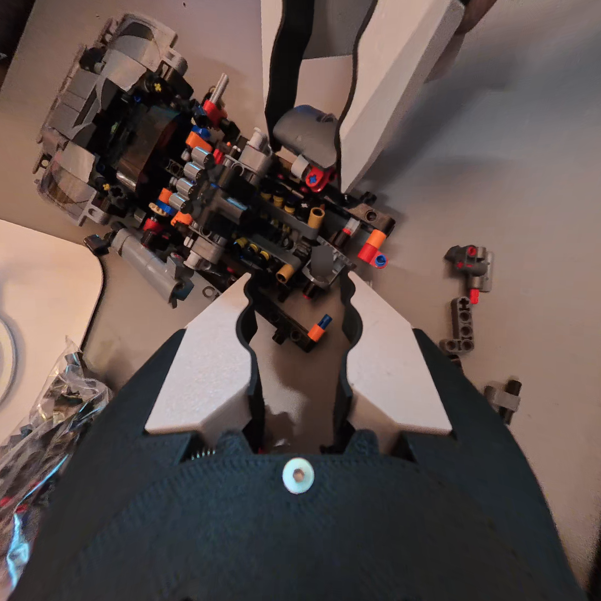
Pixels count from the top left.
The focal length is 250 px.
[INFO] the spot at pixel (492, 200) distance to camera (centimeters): 15.4
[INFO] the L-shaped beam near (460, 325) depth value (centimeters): 14.2
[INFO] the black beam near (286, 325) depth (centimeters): 14.9
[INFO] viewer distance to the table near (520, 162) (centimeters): 15.4
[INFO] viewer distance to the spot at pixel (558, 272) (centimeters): 14.4
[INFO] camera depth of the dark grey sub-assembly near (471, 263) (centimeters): 14.3
